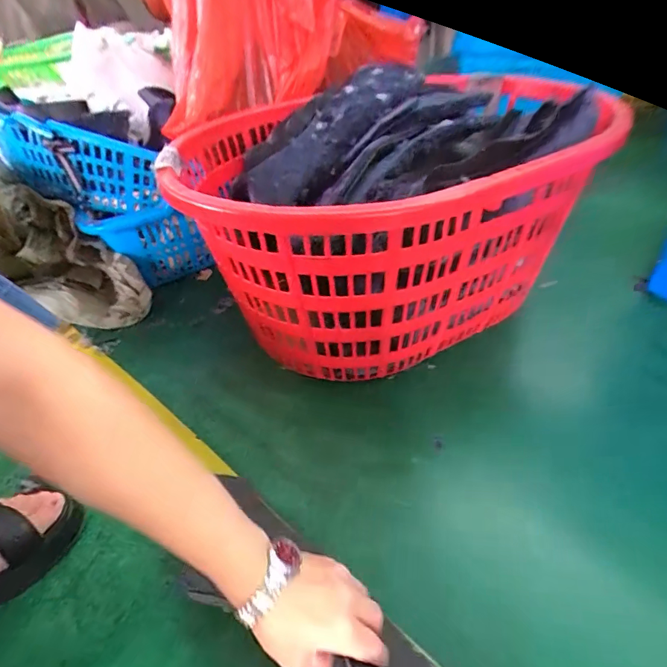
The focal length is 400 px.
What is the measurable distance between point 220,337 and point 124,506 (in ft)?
1.498

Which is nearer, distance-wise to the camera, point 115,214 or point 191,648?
point 191,648

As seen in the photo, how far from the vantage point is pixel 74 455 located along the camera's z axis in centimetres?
24.9

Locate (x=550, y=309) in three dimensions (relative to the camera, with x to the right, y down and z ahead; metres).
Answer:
(0.379, -0.041, 0.699)

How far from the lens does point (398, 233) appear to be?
1.266ft

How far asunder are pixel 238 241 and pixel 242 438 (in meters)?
0.271

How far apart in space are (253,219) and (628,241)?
3.394 ft

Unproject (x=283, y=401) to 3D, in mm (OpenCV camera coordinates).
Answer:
(-74, 101, 596)

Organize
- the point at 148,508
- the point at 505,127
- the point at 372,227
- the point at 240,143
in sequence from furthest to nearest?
the point at 240,143 → the point at 505,127 → the point at 372,227 → the point at 148,508

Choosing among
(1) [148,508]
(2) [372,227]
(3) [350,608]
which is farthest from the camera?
(2) [372,227]

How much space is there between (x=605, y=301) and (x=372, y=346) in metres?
0.426

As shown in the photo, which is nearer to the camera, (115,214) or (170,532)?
(170,532)

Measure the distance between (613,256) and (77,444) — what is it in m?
1.218

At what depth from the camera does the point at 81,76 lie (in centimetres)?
91.4

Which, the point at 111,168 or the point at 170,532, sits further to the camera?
the point at 111,168

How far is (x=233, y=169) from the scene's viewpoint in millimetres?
666

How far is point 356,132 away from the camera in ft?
1.805

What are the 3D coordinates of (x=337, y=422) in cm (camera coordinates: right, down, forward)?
(0.5, 12.2, 54.9)

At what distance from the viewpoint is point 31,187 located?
0.736 metres

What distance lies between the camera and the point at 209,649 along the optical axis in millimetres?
376

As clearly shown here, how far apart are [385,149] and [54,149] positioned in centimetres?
55.8

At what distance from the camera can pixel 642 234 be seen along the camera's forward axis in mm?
971

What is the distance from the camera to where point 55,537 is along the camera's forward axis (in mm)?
421
